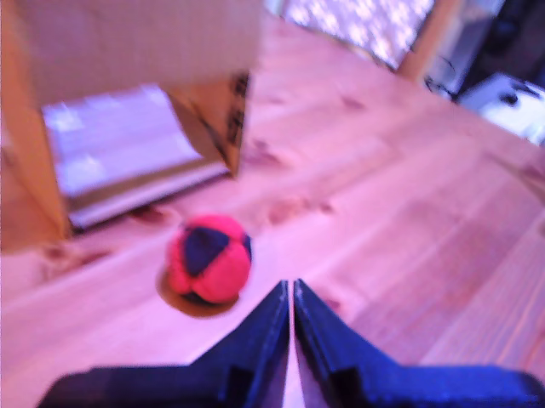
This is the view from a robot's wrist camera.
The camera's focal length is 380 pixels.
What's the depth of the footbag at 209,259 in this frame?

23.0 centimeters

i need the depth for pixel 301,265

29.4 centimeters

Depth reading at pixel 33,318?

23.0 centimeters

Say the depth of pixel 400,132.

48.8 centimeters

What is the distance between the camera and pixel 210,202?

33.2 centimeters

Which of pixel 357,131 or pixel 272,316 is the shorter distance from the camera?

pixel 272,316

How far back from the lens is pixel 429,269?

31.3 centimeters

